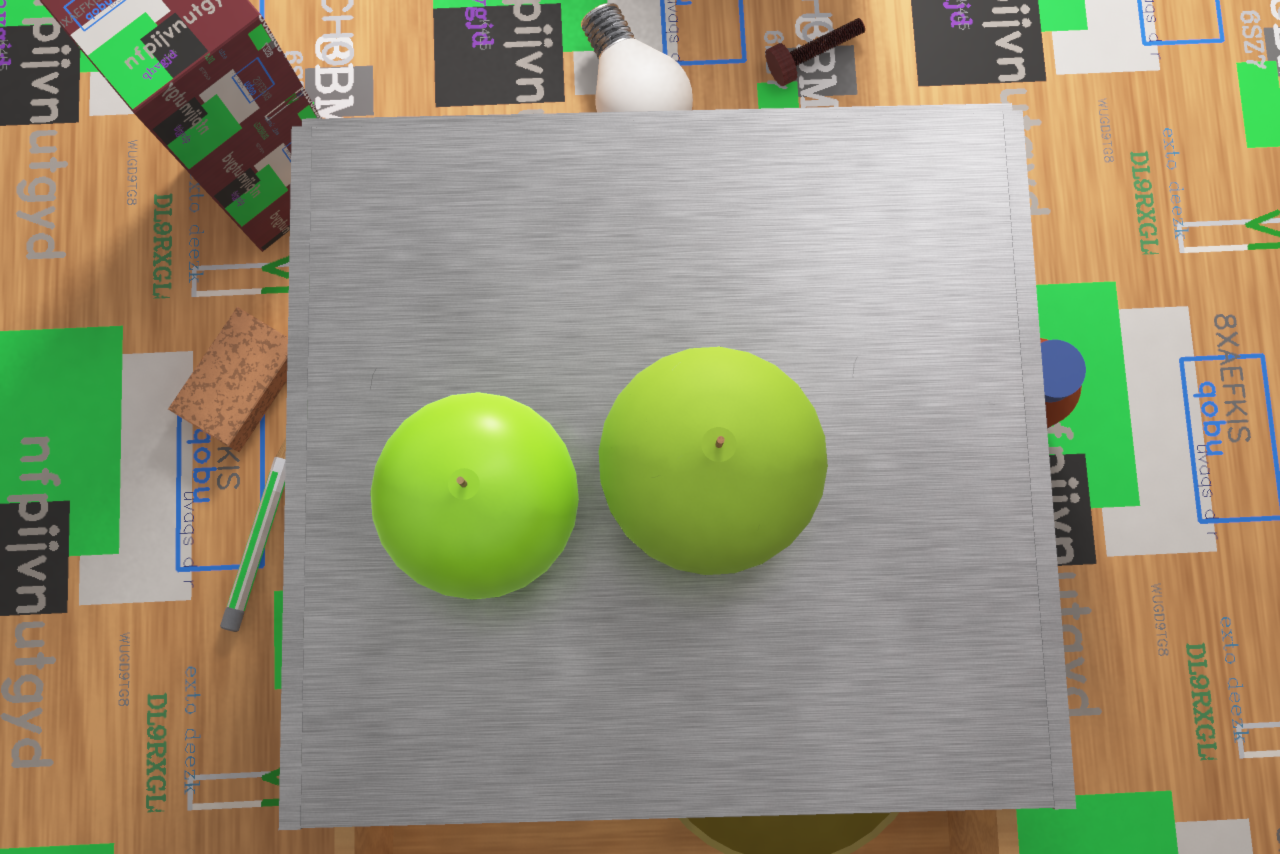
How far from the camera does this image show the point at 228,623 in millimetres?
755

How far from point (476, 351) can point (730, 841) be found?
0.798 feet

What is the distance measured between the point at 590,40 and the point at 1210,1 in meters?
0.387

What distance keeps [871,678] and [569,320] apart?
0.602 feet

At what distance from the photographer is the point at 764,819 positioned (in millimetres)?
608

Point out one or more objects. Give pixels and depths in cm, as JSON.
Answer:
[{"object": "box", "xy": [235, 380], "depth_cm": 76.5}, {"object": "bolt", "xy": [789, 61], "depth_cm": 80.0}]

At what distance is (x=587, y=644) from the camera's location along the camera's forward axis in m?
0.517

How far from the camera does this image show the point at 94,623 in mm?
765

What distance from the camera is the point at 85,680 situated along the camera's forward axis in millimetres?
760

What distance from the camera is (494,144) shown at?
1.806ft

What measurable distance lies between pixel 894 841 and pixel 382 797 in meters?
0.248

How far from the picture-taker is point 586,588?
1.708 feet

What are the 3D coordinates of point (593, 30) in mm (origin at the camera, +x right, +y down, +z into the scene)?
(-27, -233, 788)

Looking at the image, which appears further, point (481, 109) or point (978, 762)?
point (481, 109)

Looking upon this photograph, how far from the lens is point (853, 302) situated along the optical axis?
0.540 metres

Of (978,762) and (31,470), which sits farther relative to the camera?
(31,470)

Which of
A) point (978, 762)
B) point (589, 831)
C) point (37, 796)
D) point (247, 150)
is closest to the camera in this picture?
point (978, 762)

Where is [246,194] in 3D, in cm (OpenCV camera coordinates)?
(-21.4, -12.6, 72.9)
